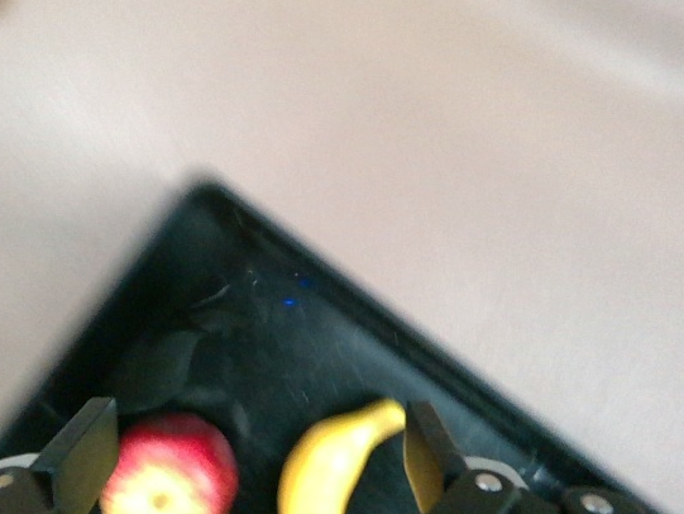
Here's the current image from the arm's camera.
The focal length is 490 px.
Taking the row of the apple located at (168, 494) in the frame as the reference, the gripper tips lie above it.
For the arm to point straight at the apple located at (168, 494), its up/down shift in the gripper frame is 8 cm down.
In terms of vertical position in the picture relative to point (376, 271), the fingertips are further down.
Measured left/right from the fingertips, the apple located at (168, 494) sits 5 cm to the left.
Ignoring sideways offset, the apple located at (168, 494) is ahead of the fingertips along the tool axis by 8 cm.
